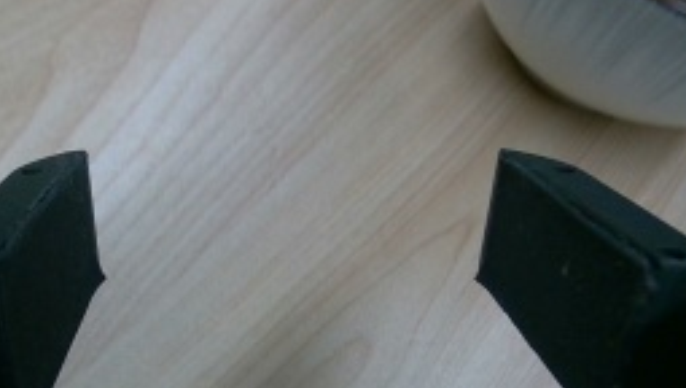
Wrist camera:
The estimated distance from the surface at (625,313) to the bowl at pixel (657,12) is 0.088 m.
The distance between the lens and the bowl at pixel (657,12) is 0.140 m.
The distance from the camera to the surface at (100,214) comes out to 0.157 m.
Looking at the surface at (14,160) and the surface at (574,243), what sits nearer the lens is the surface at (574,243).
